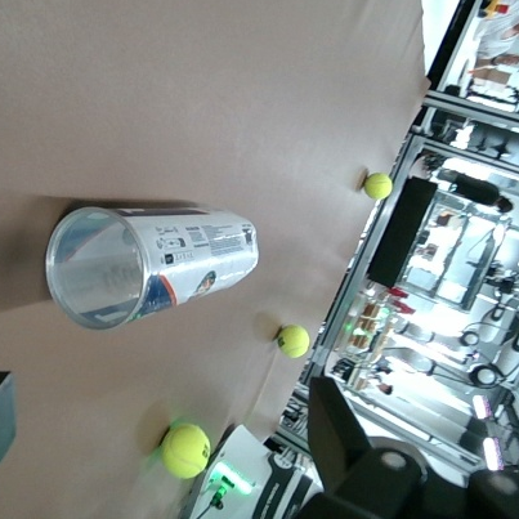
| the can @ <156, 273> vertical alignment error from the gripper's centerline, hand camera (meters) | up by 0.011 |
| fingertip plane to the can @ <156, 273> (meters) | 0.157 |
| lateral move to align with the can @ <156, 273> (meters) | left by 0.014 |
